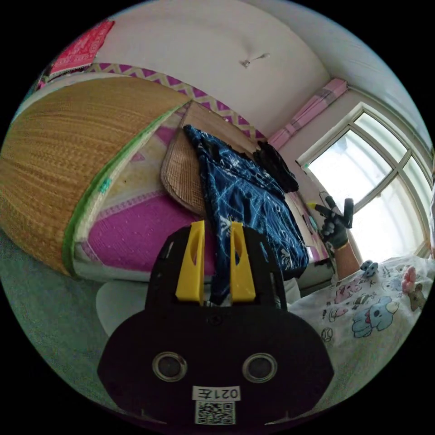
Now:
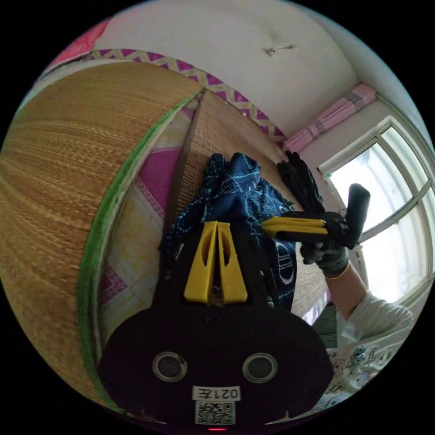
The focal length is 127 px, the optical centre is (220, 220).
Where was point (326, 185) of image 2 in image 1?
[305, 174]
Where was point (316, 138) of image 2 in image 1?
[293, 135]
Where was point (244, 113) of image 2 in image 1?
[226, 120]
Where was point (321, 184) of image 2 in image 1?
[300, 174]
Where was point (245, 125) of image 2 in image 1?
[228, 129]
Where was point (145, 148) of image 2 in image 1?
[159, 123]
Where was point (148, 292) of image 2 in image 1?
[157, 165]
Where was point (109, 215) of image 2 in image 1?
[145, 135]
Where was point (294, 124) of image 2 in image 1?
[272, 126]
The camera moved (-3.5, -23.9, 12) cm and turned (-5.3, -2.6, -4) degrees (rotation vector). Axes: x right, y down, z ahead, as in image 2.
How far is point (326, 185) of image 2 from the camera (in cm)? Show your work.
In image 1: (305, 174)
Lens distortion: too large to triangulate
Estimated depth ~ 119.3 cm
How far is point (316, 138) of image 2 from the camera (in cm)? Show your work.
In image 1: (293, 135)
Lens distortion: too large to triangulate
Estimated depth ~ 127.5 cm
